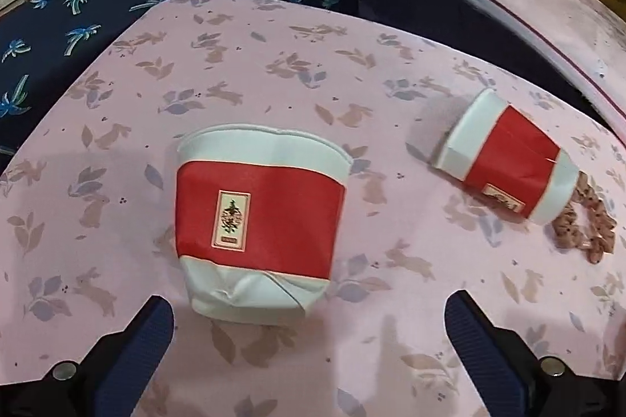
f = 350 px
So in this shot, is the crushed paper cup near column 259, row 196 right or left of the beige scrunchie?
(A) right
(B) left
B
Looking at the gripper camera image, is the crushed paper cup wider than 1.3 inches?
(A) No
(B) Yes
B
